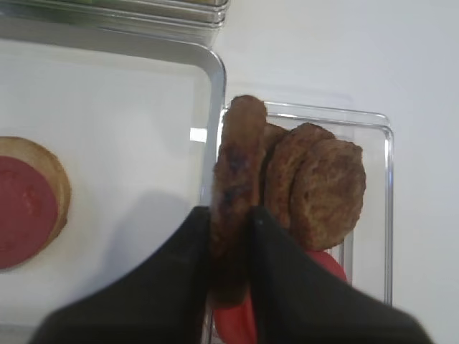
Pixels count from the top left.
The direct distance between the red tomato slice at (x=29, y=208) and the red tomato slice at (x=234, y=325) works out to 168 mm.
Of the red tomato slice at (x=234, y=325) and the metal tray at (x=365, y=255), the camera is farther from the metal tray.
